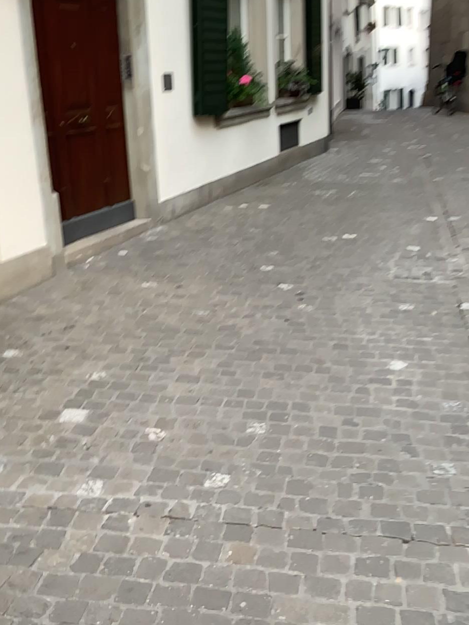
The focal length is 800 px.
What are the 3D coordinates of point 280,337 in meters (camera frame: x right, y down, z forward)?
(0.24, 0.13, 4.25)

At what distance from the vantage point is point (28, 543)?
2.52 m

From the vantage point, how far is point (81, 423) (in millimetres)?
3330

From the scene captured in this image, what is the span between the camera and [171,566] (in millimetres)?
2418

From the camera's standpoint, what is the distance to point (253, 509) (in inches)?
106

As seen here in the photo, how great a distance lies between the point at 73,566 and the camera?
241 cm

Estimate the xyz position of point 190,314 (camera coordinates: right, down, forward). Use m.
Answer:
(-0.25, 0.01, 4.59)

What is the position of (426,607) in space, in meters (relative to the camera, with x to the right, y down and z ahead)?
(0.53, 0.81, 2.23)

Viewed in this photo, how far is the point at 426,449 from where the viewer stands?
121 inches

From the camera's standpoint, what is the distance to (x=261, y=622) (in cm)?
218

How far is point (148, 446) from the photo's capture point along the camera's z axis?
3.14 metres

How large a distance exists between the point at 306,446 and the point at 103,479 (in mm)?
789

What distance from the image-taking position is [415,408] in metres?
3.43
